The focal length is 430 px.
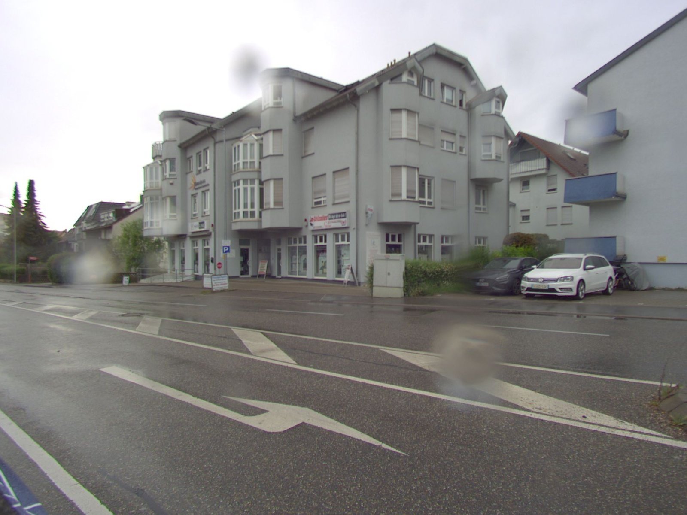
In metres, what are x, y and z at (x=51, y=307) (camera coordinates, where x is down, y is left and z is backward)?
(1.92, 11.60, -16.84)

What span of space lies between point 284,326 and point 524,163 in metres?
35.0

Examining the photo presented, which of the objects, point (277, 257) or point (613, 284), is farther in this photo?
point (277, 257)

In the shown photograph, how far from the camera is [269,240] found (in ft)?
93.7

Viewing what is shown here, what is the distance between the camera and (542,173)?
37.4 metres

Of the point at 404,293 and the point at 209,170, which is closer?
the point at 404,293

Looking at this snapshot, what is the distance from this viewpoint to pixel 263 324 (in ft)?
34.0

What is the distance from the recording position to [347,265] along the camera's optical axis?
74.2 ft

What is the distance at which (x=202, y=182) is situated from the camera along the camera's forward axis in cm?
2948

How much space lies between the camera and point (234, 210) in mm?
27303

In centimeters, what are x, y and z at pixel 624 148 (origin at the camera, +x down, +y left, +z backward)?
(-466, -1234, -1899)

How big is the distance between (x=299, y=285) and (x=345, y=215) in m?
4.80

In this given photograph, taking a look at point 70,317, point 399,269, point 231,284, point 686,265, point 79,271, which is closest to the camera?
point 70,317

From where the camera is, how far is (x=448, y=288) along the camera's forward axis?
680 inches

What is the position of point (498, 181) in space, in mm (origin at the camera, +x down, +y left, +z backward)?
(-4664, -9721, -27062)

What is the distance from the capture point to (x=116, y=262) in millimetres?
46498

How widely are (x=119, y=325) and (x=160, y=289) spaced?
17.2 m

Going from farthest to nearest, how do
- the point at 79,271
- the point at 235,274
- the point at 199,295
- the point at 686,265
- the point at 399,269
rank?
the point at 79,271 → the point at 235,274 → the point at 199,295 → the point at 686,265 → the point at 399,269

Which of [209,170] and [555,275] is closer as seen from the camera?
[555,275]

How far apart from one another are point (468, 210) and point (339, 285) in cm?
999

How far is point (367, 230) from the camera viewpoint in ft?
70.4

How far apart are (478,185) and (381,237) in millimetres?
9163

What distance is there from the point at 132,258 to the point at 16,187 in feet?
194
